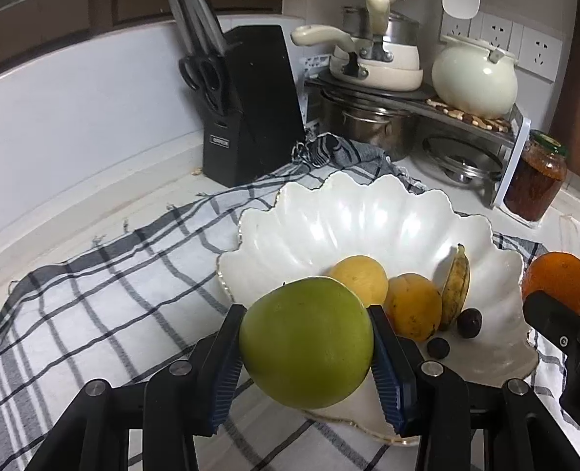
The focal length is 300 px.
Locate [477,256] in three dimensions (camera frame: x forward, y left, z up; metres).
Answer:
(0.282, -0.205, -0.023)

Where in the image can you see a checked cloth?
(89, 294)

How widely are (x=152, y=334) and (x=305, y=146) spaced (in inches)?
14.75

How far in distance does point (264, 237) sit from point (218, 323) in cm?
9.4

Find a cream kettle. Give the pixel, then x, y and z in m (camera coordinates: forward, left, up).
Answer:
[475, 82], at (0.360, -0.288, 0.242)

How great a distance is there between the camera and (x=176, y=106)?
0.412 m

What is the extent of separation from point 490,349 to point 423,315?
0.079 meters

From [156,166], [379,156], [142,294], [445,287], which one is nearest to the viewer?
[445,287]

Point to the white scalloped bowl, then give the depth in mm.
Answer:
[358,220], 336 mm

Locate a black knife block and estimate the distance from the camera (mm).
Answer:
(251, 103), 371 mm

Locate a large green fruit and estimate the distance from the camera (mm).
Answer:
[306, 343], 83 mm

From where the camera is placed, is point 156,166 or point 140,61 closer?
point 140,61

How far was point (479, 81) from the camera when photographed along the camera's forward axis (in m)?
0.355

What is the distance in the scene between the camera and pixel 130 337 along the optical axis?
247 mm

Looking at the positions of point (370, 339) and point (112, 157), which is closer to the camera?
point (370, 339)

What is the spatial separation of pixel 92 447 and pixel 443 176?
590mm

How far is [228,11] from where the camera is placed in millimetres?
439

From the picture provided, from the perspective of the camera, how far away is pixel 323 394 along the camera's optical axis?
0.272 feet

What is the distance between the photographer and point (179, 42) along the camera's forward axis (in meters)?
0.353

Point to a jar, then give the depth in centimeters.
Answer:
[535, 182], 36.1 centimeters

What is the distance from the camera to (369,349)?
0.088 meters

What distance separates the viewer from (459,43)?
1.153ft

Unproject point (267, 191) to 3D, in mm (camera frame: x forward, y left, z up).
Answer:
(413, 31, 61)
